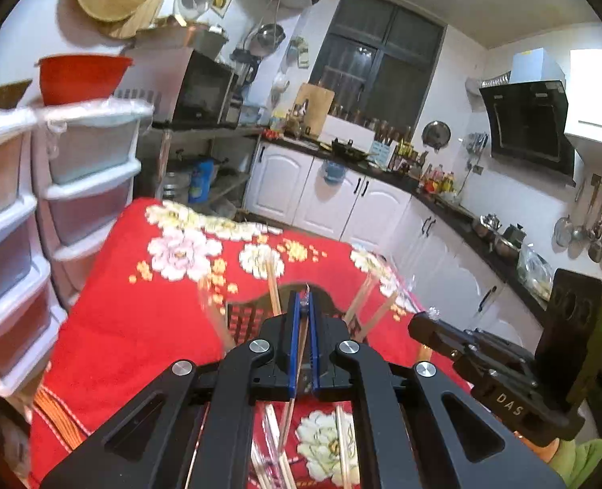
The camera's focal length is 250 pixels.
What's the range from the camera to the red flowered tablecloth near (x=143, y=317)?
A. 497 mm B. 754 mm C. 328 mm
C
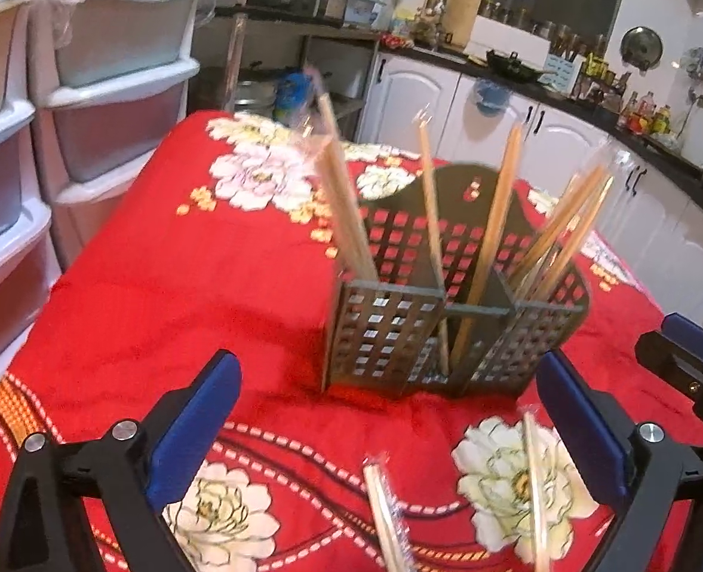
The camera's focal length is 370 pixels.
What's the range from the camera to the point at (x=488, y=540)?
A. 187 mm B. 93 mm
A
